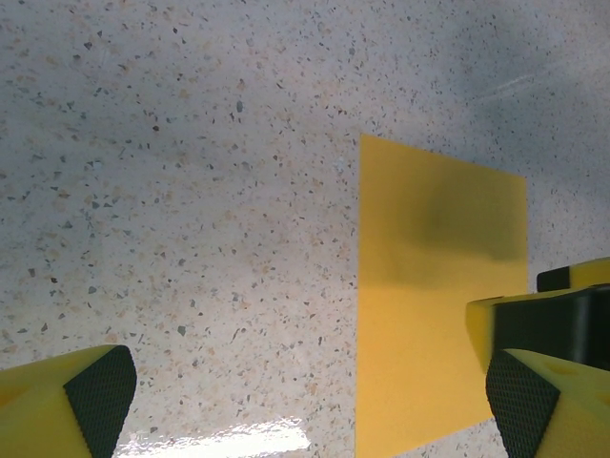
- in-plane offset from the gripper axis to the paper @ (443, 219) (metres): right 0.09, then down 0.04
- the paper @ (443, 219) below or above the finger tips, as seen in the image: above
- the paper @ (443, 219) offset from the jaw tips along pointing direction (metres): 0.17
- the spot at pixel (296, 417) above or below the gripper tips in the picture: below
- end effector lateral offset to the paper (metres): right 0.09
